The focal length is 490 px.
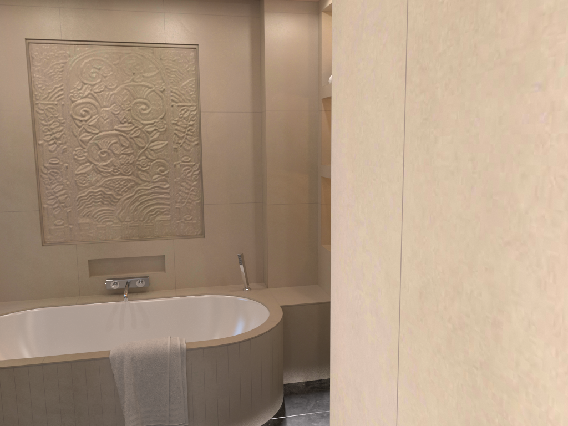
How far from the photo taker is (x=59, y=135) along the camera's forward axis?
127 inches

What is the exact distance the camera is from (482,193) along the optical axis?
1.08 ft

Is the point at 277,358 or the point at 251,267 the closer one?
the point at 277,358

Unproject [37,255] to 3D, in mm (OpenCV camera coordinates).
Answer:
(-1633, 282, 3266)

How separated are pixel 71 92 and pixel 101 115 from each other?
0.76 ft

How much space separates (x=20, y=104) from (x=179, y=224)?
1.26 m

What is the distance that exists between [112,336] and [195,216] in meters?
0.96

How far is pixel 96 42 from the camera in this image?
3.18m

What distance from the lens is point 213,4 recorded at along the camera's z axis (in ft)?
10.8

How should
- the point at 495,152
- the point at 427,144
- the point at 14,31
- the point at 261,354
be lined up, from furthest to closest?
1. the point at 14,31
2. the point at 261,354
3. the point at 427,144
4. the point at 495,152

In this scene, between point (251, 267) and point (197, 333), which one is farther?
point (251, 267)

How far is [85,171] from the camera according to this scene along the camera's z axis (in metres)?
3.28

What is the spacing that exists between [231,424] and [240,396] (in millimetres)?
150

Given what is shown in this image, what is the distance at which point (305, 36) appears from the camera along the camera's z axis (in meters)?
3.32

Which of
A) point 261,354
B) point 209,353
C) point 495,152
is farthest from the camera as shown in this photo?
point 261,354

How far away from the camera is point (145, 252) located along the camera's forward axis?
342 centimetres

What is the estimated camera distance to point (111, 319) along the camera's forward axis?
10.6 feet

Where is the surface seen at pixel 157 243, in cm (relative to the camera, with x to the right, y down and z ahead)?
(-88, 21, 343)

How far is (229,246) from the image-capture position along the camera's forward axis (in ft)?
11.6

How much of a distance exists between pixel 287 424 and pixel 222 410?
15.9 inches

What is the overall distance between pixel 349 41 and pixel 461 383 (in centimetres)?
38

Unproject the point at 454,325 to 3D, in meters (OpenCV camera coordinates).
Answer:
(0.13, 0.08, 0.37)

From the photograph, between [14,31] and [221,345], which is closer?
[221,345]
